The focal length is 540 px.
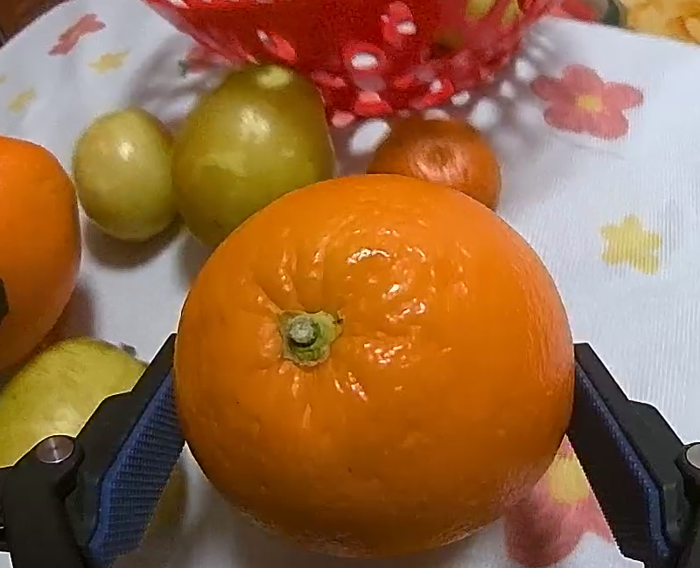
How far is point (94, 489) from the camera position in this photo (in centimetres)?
7.1

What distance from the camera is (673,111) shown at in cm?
20.8

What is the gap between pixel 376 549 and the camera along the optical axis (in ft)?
0.28

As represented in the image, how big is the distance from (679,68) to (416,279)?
0.793ft

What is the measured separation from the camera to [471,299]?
7.9 cm

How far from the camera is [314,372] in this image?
2.96 inches

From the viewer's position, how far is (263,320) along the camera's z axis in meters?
0.08

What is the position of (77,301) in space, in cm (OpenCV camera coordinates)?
(-11.5, 1.1, 20.7)

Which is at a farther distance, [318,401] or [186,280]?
[186,280]

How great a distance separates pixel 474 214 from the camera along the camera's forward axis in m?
0.09

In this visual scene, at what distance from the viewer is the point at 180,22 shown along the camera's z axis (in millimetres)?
172

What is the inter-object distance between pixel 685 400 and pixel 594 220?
77mm

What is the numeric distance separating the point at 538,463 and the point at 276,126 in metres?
0.12

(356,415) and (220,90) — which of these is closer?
(356,415)

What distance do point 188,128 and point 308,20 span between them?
55 mm

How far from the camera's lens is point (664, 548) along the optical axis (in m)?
0.06

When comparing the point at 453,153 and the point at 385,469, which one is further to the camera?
the point at 453,153

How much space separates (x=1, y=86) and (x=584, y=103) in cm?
41.0

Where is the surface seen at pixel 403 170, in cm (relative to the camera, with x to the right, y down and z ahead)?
(1.7, -3.6, 16.8)

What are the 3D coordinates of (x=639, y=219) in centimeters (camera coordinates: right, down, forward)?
(10.9, -2.1, 18.2)

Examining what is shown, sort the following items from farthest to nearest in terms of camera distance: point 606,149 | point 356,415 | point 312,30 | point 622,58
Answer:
point 622,58
point 606,149
point 312,30
point 356,415

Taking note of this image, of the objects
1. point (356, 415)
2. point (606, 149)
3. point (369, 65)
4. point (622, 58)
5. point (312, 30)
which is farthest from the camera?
point (622, 58)

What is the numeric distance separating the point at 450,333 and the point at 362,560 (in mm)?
97
